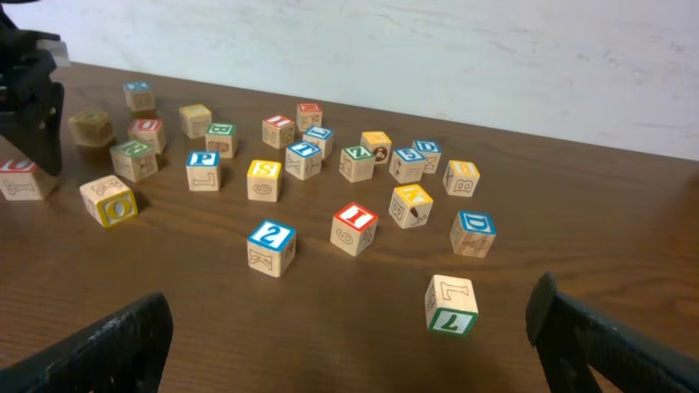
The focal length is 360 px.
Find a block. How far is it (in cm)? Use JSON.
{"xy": [273, 238], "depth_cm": 27.9}
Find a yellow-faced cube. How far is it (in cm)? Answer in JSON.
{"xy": [265, 169], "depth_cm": 35.4}
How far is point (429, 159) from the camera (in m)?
0.43
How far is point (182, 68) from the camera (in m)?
0.59
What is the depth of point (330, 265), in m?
0.30
